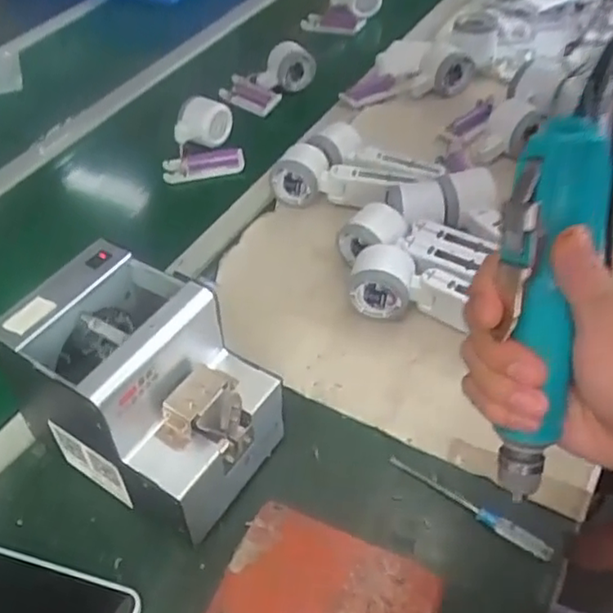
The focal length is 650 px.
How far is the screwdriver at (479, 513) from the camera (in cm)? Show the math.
Edge pixels: (389, 460), (553, 556)
Actual size across the line of sight ~ 14.1 cm
Size in the image = sqrt((553 - 389)**2 + (556 - 460)**2) = 190 px
Distance from the camera = focal length * actual size / size in the image = 650 * 14.1 / 190 = 48.2 cm
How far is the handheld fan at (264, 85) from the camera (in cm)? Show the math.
Edge pixels: (231, 105), (307, 51)
Actual size across the line of sight ~ 13.5 cm
Size in the image = sqrt((307 - 231)**2 + (105 - 51)**2) = 93 px
Distance from the camera = focal length * actual size / size in the image = 650 * 13.5 / 93 = 94.4 cm
